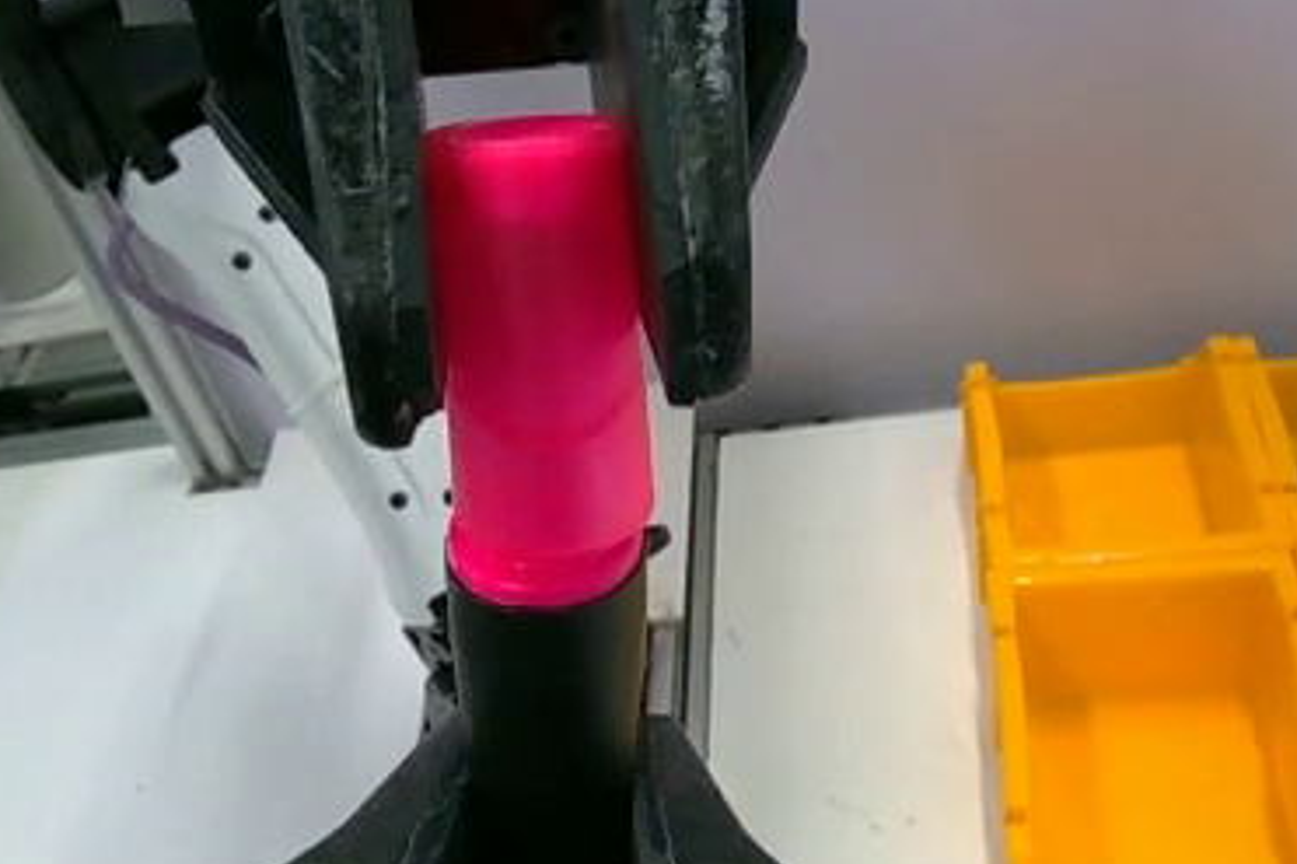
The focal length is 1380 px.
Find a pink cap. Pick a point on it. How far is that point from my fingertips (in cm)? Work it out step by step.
Where the fingertips would meet: at (559, 744), depth ≈ 14.9 cm
Pink cap: at (533, 229), depth ≈ 9.6 cm
Ahead = object depth - fingertip depth = 9.6 - 14.9 = -5.3 cm
Right of the fingertips ≈ 0.0 cm
Down from the fingertips ≈ -4.3 cm
Total distance = √(ahead² + right² + down²) = √((-5.3)² + 0.0² + (-4.3)²) = 6.8 cm
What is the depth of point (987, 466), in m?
0.62
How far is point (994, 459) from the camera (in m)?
0.62
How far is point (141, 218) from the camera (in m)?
0.48
